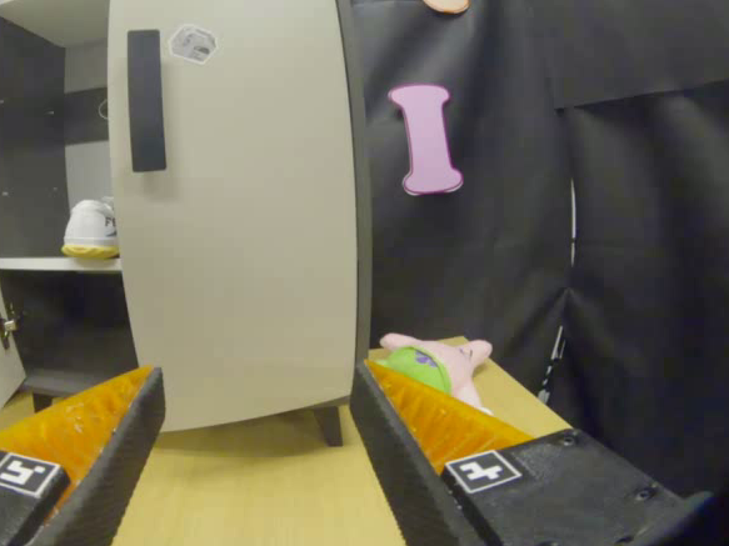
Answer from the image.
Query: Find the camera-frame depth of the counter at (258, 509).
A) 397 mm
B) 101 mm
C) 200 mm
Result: A)
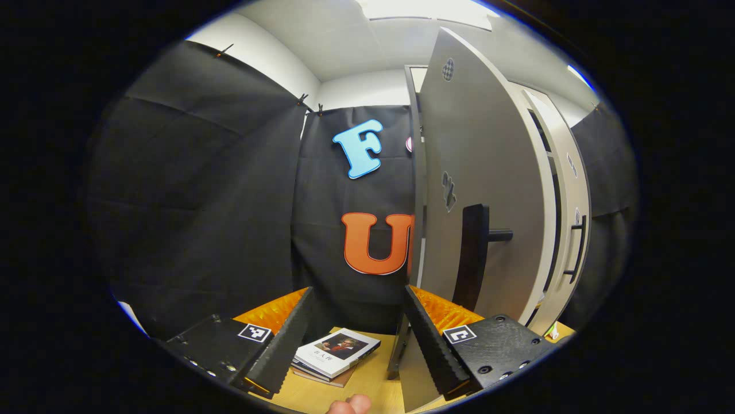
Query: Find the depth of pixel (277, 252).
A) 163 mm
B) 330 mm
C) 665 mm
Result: C)
